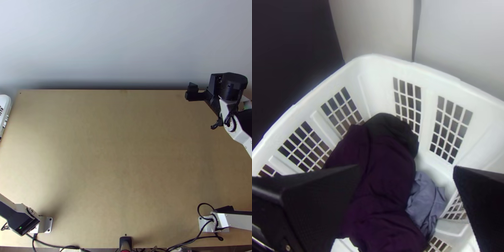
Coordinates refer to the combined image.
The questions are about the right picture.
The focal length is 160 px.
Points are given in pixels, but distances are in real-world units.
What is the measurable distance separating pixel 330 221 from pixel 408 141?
0.369m

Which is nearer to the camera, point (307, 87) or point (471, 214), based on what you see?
point (471, 214)

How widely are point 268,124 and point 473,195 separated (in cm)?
96.8

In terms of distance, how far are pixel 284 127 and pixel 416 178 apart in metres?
0.340

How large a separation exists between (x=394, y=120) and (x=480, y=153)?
244 millimetres

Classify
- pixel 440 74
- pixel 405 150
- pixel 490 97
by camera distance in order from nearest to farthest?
pixel 490 97 → pixel 440 74 → pixel 405 150

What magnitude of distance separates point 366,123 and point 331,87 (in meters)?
0.151

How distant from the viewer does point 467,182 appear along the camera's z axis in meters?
0.078

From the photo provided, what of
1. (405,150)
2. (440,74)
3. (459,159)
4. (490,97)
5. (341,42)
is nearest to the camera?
(490,97)

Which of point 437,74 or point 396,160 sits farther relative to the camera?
point 396,160

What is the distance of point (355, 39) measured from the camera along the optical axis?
736 millimetres

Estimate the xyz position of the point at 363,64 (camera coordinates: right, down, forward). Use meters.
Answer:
(-0.039, -0.153, 0.384)

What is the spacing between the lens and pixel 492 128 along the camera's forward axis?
8.88 inches

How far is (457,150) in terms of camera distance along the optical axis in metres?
0.340

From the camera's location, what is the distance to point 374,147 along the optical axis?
0.391 m

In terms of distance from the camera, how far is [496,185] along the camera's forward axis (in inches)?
2.05

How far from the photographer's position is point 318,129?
38.5 cm

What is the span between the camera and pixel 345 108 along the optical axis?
1.357ft

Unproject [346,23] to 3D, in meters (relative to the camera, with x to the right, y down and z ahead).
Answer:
(-0.178, -0.513, 0.688)

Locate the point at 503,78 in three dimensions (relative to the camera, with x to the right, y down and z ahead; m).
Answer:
(0.331, -0.133, 0.322)

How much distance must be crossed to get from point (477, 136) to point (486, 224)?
9.92 inches

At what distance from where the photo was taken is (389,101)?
426mm
